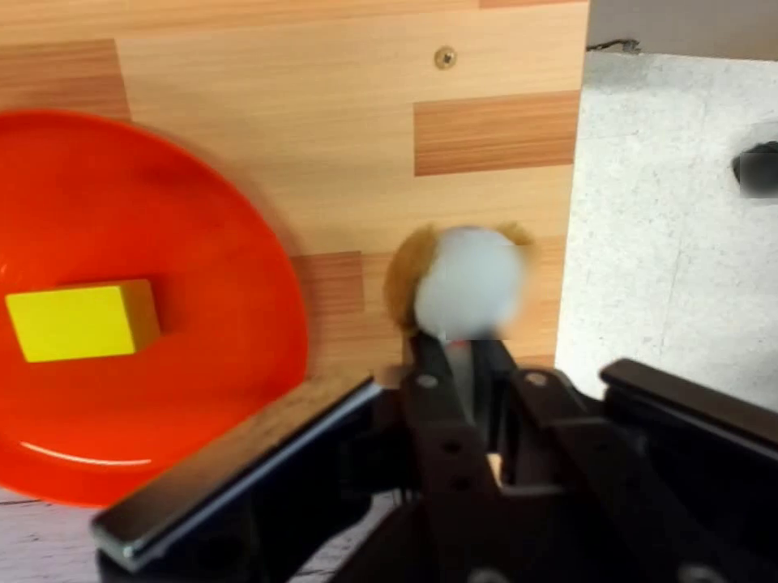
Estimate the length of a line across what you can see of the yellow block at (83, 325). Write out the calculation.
Physical size: about 2.9 cm
Opposite edges: (79, 285), (87, 358)
Size in pixels = sqrt((87 - 79)^2 + (358 - 285)^2) = 73 px
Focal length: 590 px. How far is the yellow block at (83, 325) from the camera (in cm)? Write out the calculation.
Distance from the camera = focal length * physical size / size in pixels = 590 * 2.9 / 73 = 23.4 cm
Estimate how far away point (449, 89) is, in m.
0.23
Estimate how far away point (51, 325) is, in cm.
21.9
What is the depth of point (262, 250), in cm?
25.0
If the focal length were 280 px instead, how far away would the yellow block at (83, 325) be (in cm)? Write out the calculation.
Distance from the camera = focal length * physical size / size in pixels = 280 * 2.9 / 73 = 11.1 cm
